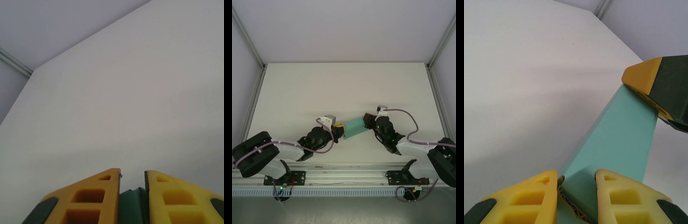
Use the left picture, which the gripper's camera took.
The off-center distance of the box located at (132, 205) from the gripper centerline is 0.2 cm to the left.
